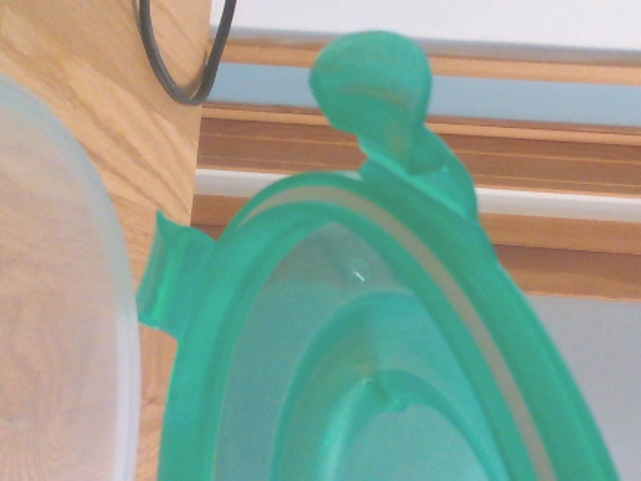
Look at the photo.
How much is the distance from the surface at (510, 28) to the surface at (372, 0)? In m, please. 0.125
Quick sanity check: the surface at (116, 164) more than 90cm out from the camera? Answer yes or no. No.
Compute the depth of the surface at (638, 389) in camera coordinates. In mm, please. 1423
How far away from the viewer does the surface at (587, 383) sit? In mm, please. 1433
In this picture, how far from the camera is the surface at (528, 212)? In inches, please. 56.8
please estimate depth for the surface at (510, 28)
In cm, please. 77.0
